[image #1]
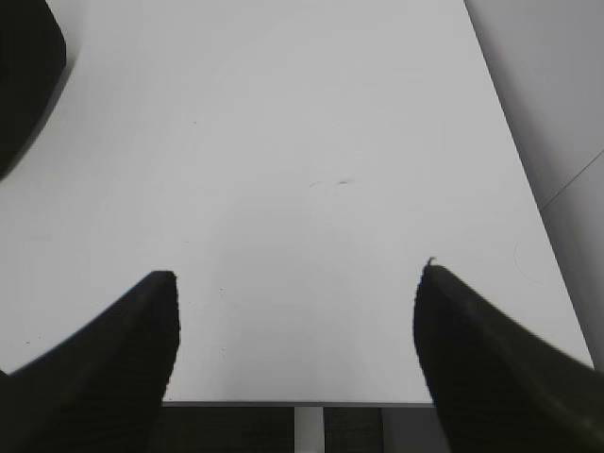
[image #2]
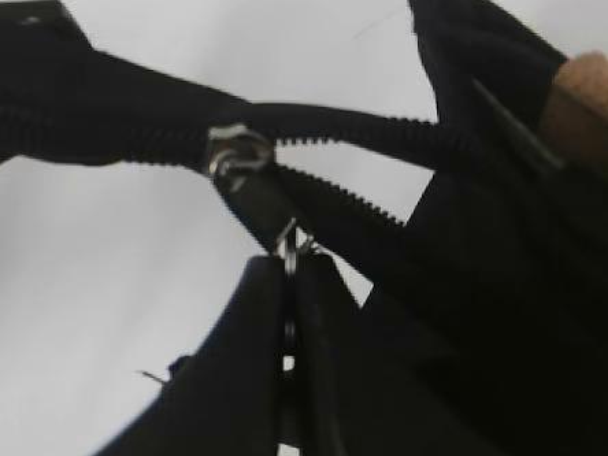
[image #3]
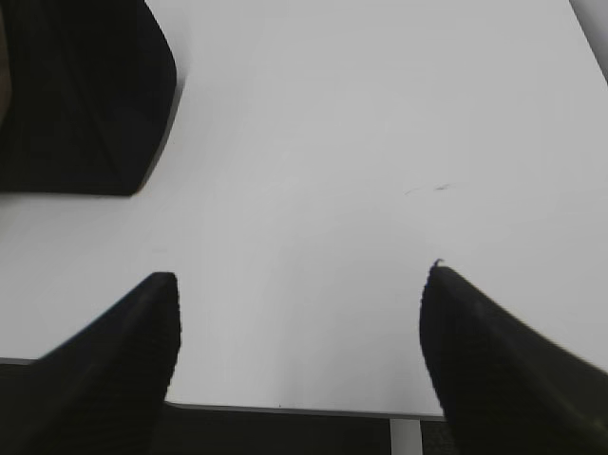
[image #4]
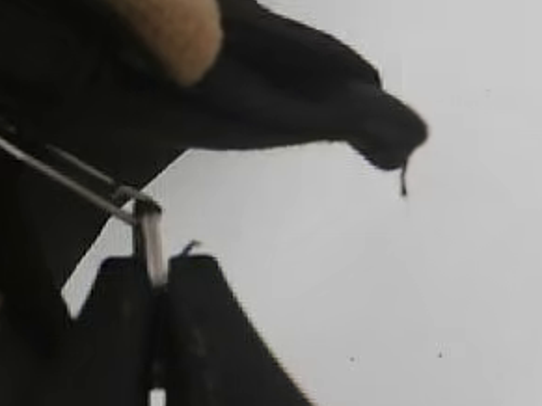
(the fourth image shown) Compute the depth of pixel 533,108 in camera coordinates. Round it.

It's roughly 35cm from the lens.

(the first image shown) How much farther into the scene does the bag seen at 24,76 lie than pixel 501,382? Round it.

Just about 26cm.

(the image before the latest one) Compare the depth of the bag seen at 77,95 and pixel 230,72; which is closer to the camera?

The closer one is the bag seen at 77,95.

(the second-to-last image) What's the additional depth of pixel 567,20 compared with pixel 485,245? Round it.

Around 14cm deeper.

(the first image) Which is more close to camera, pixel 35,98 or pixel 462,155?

Pixel 35,98 is closer.

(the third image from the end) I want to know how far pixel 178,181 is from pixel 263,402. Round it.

Best guess: 27cm.

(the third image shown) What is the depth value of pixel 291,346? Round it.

It's roughly 31cm from the lens.

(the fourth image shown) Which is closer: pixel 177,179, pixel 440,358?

Pixel 177,179 is the nearer one.

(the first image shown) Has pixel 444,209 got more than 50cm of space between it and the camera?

no

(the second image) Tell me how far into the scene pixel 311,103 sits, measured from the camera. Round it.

31cm, roughly.

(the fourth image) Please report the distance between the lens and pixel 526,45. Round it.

34cm or so.

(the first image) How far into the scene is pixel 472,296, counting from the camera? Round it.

Somewhere near 10cm.

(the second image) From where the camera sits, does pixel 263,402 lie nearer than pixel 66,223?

yes

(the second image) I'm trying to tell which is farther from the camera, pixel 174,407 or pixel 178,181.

pixel 178,181

